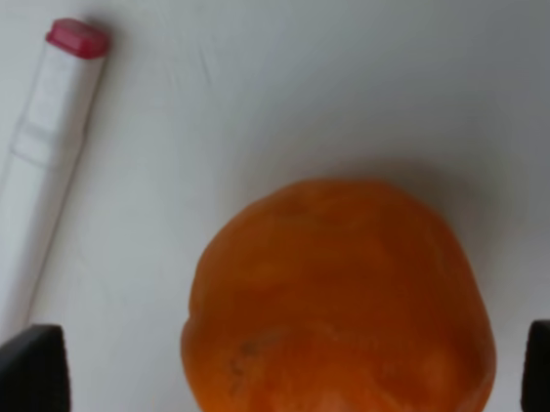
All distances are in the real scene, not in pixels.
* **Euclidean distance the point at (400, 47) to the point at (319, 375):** 8.2 cm
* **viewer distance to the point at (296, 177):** 16.5 cm
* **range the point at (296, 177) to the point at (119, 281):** 6.7 cm
